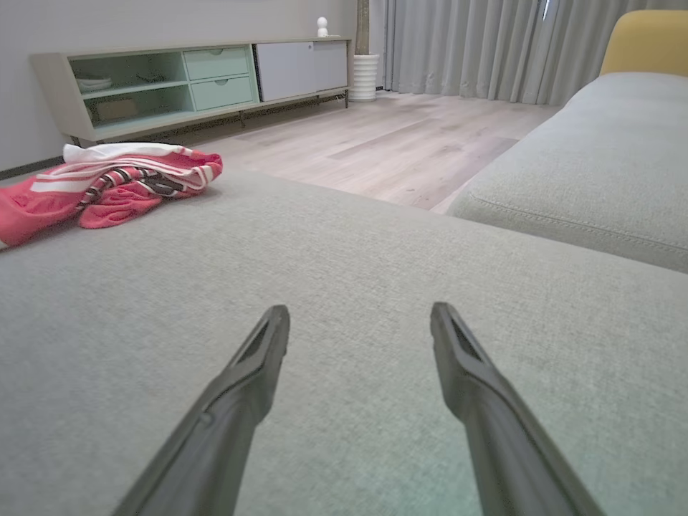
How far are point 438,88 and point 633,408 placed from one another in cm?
390.4

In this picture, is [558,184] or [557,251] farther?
[558,184]

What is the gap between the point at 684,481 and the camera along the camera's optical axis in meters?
0.120

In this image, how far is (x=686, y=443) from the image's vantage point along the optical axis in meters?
0.133

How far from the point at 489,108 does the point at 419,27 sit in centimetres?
118.7

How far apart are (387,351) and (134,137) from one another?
7.348 ft

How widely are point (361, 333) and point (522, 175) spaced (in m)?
0.440

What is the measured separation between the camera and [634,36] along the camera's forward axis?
77.82 inches

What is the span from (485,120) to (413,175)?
131.8 cm

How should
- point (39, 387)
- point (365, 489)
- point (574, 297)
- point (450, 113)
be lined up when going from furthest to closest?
point (450, 113)
point (574, 297)
point (39, 387)
point (365, 489)

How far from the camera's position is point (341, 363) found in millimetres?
179

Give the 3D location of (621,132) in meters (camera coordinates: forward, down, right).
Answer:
(0.654, -0.236, 0.521)

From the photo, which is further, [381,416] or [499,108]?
[499,108]

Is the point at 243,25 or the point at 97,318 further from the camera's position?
the point at 243,25

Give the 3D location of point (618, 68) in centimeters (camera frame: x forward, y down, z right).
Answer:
(207.5, -112.8, 162.9)

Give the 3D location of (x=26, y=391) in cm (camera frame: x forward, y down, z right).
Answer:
(18.1, 7.1, -16.9)

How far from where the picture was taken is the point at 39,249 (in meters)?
0.313

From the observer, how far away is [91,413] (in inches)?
6.57

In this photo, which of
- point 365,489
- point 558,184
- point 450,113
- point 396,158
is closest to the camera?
point 365,489

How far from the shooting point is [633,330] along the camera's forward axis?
193 mm

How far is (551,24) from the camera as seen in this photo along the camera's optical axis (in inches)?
112.00

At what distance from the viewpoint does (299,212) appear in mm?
358

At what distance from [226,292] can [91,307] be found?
0.091 meters
